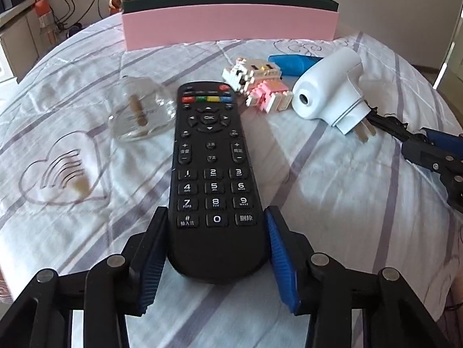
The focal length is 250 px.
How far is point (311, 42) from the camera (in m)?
0.290
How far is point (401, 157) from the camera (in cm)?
15.3
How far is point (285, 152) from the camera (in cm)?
15.5
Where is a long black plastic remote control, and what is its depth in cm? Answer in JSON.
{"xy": [219, 243], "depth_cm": 10.0}
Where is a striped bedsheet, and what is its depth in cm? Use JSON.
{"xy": [206, 345], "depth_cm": 7.9}
